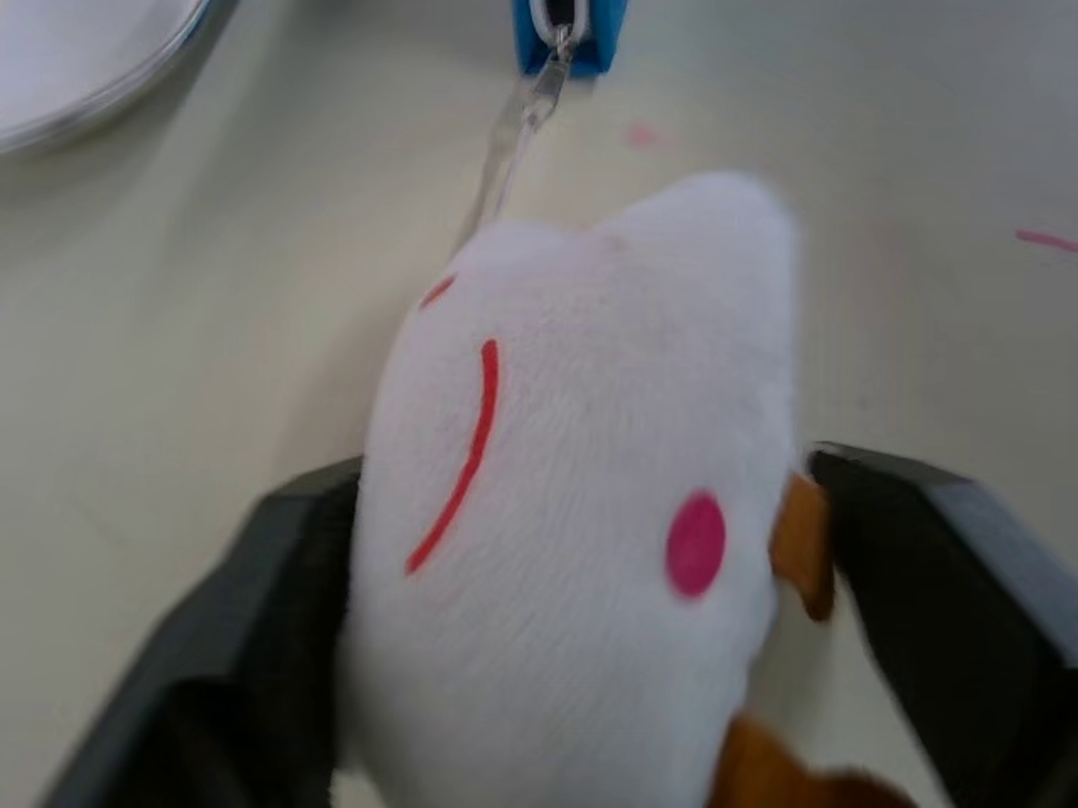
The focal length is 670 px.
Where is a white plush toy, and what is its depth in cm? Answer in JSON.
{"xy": [575, 487], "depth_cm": 7.1}
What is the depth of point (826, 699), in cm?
8.3
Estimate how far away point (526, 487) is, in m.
0.071
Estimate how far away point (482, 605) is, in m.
0.066
